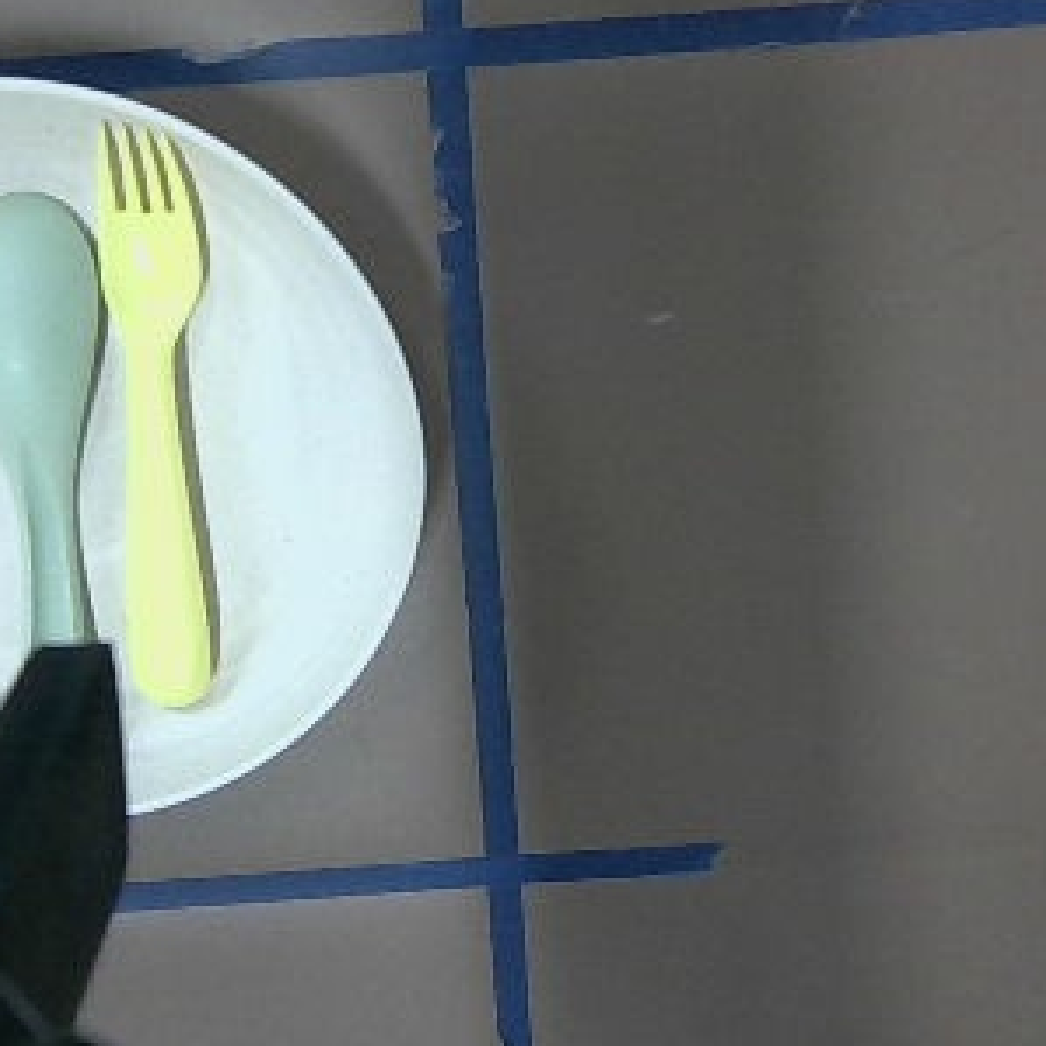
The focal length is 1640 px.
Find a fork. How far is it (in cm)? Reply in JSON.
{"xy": [148, 204], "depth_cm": 40.2}
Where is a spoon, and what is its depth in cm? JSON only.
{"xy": [29, 309], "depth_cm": 40.3}
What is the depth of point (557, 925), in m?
0.476
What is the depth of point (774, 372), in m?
0.429
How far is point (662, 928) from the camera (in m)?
0.476
